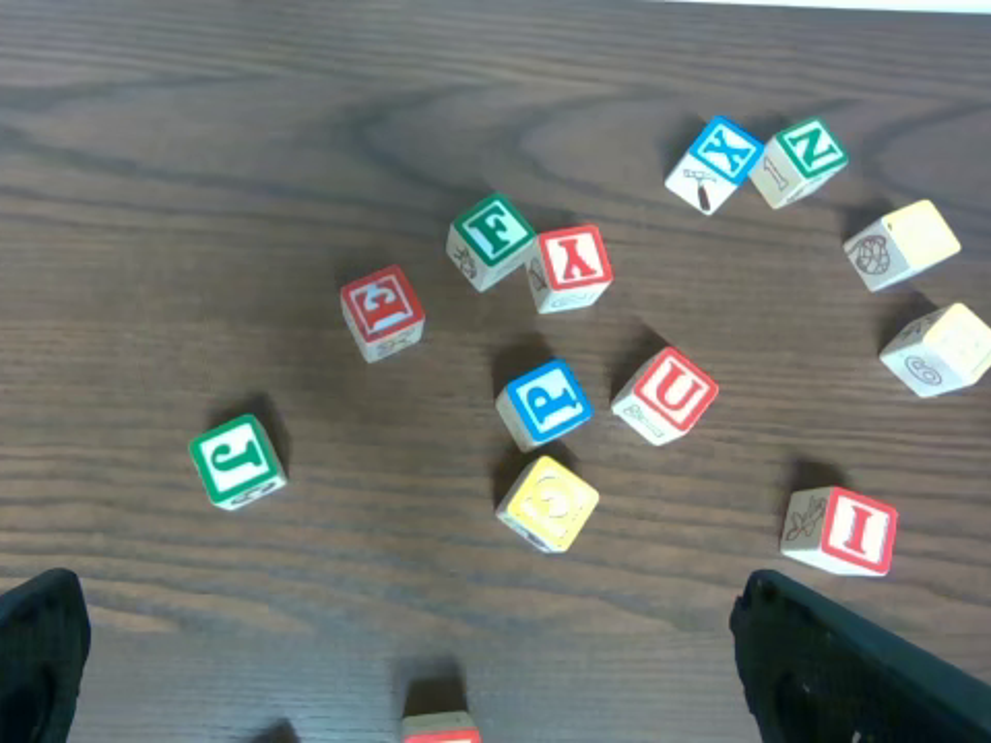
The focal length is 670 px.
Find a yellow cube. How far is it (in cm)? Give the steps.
Pixel: (546, 508)
Edges: (516, 483), (581, 528)
Apparent size = sqrt((581 - 516)**2 + (528 - 483)**2) = 79 px
Real size ~ 3.3 cm
Depth = focal length * real size / apparent size = 670 * 3.3 / 79 = 28.0 cm
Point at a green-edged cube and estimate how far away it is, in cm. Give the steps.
Pixel: (232, 453)
Edges: (219, 428), (255, 500)
Apparent size = sqrt((255 - 219)**2 + (500 - 428)**2) = 80 px
Real size ~ 3.5 cm
Depth = focal length * real size / apparent size = 670 * 3.5 / 80 = 29.3 cm
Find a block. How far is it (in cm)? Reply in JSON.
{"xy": [839, 535], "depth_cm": 28.4}
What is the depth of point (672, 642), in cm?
29.9
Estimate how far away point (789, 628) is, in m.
0.080
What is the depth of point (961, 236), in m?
0.361
